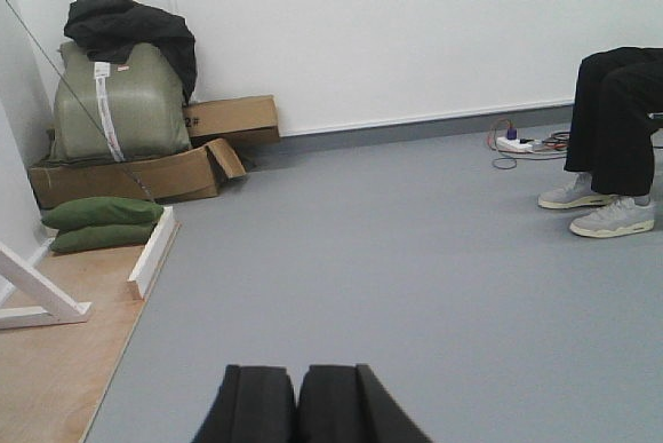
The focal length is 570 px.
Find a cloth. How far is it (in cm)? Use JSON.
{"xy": [618, 80], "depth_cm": 181.2}
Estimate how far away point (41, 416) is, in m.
1.477
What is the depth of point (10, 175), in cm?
221.3
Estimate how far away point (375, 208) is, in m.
2.438
